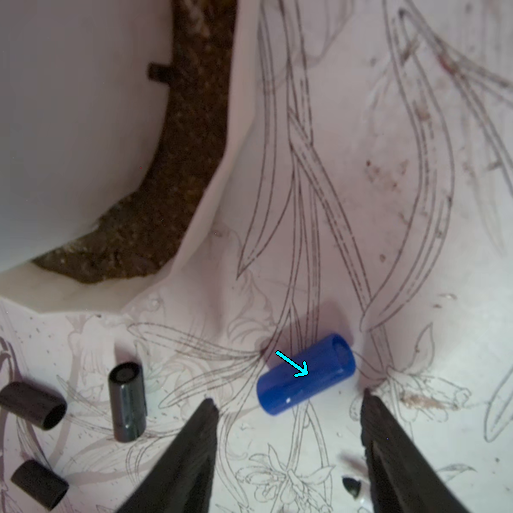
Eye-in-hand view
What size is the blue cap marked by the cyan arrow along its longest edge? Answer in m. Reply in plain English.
It's about 0.036 m long.

